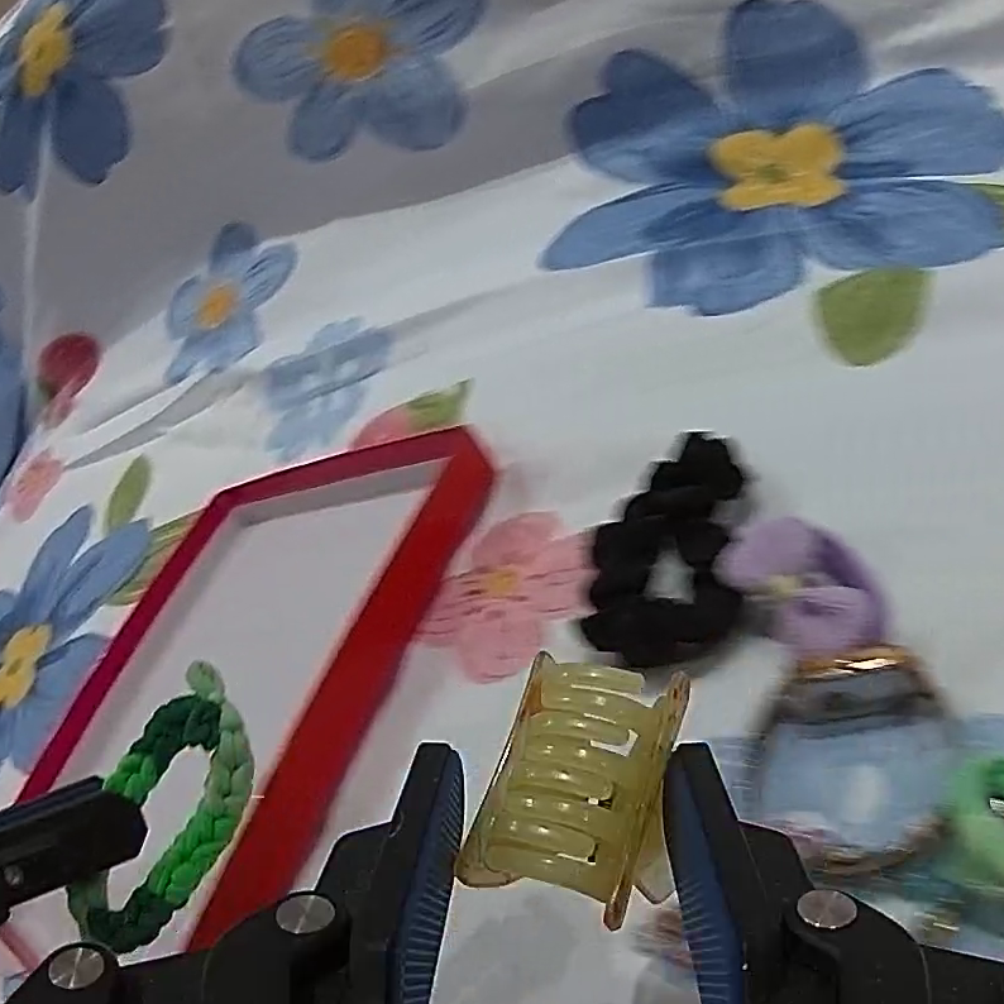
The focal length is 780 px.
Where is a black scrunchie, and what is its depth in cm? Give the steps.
Pixel: (641, 630)
Endpoints: (652, 666), (689, 434)
Size in the image = √((689 − 652)² + (666 − 434)²) = 235 px
Actual size ≈ 7.8 cm
Distance = focal length × actual size ÷ size in the image = 780 × 7.8 ÷ 235 = 25.9 cm
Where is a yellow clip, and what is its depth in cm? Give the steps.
Pixel: (572, 806)
Endpoints: (561, 887), (629, 671)
Size in the image = √((629 − 561)² + (887 − 671)²) = 226 px
Actual size ≈ 3.7 cm
Distance = focal length × actual size ÷ size in the image = 780 × 3.7 ÷ 226 = 12.8 cm
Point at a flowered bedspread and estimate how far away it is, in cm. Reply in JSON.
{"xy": [768, 87], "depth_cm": 40.7}
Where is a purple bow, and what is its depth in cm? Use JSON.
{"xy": [825, 594], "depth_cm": 20.4}
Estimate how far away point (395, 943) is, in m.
0.075
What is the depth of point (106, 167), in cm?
50.5
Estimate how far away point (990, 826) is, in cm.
14.4
